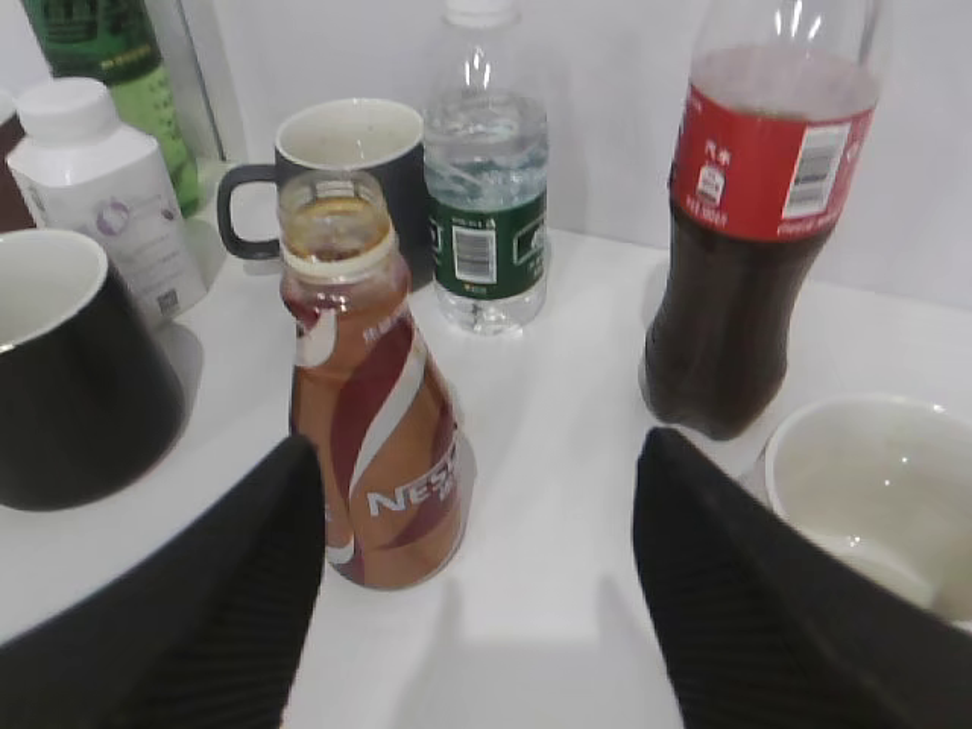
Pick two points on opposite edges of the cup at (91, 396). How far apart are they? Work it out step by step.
Actual size ~ 10.3 cm
Edges: (91, 240), (91, 498)
Apparent size = 498 - 240 = 258 px
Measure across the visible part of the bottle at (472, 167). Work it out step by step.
Actual size ~ 5.4 cm
Edges: (426, 167), (545, 167)
Apparent size = 545 - 426 = 119 px
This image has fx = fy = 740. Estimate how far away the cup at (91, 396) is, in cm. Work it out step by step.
Distance from the camera = focal length * actual size / apparent size = 740 * 10.3 / 258 = 29.5 cm
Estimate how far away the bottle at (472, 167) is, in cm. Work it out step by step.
Distance from the camera = focal length * actual size / apparent size = 740 * 5.4 / 119 = 33.6 cm
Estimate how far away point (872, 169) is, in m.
0.35
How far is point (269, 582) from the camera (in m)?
0.09
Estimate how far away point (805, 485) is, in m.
0.25
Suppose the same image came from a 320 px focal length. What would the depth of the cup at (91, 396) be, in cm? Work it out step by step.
Distance from the camera = focal length * actual size / apparent size = 320 * 10.3 / 258 = 12.8 cm
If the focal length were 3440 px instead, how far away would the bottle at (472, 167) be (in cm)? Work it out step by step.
Distance from the camera = focal length * actual size / apparent size = 3440 * 5.4 / 119 = 156.1 cm
